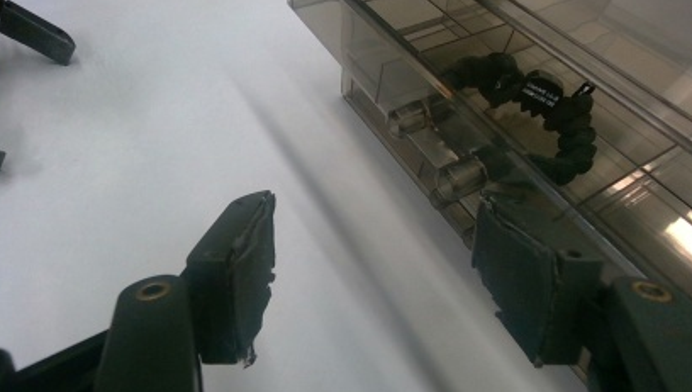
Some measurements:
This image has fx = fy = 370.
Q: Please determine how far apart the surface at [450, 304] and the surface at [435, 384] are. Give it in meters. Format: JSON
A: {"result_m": 0.036}
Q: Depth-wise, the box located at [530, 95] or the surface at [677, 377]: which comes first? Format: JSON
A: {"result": "surface at [677, 377]"}
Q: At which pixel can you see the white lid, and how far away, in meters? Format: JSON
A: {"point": null, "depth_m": null}
